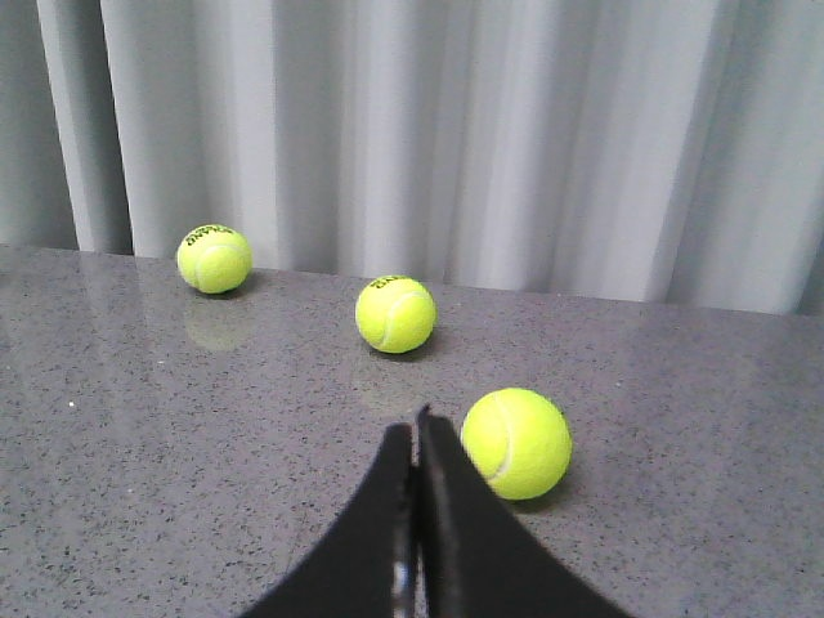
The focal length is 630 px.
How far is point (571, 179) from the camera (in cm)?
66.6
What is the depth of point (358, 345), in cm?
55.9
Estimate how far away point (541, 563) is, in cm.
7.1
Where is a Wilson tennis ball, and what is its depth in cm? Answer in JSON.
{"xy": [516, 438], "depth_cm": 36.9}
